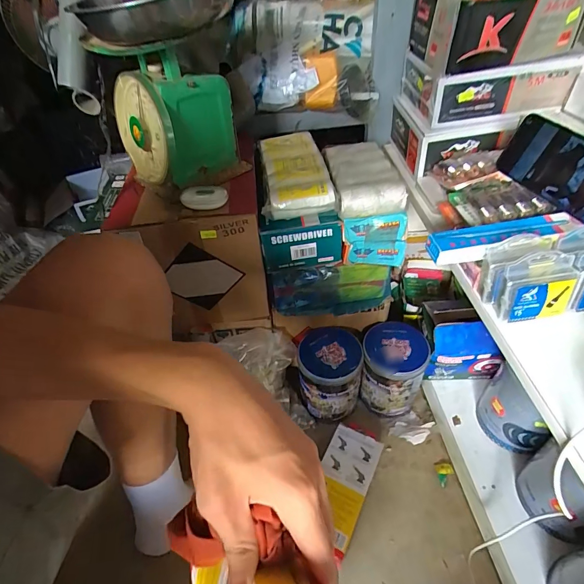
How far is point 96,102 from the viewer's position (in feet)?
1.869

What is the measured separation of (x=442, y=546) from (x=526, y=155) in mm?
587

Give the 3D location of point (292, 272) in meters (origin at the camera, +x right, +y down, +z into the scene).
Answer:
(0.001, -0.031, 0.581)

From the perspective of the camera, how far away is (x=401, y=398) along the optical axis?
660mm

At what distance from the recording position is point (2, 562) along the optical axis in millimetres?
301

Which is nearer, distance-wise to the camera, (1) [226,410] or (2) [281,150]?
(1) [226,410]

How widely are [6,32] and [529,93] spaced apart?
63.20 inches

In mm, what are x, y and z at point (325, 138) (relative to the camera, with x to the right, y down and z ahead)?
(74, -333, 795)

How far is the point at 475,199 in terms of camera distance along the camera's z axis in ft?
1.650

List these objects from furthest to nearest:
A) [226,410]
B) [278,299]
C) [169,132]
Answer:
[278,299]
[169,132]
[226,410]

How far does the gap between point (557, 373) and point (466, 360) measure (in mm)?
251

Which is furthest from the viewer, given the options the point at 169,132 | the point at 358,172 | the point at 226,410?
the point at 358,172

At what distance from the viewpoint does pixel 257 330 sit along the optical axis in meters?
0.665

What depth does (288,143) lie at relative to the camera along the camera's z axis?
2.028 ft

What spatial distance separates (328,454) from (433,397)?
0.728 ft

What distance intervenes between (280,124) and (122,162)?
23.51 inches

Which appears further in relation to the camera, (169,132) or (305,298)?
(305,298)

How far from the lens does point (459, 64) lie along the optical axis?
1.681ft

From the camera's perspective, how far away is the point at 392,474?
25.62 inches

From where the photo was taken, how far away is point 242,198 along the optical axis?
1.996ft

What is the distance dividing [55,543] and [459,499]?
57.7 cm

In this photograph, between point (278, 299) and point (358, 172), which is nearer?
point (358, 172)

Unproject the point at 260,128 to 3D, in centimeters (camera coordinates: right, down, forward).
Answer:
(-6.4, -33.6, 75.3)
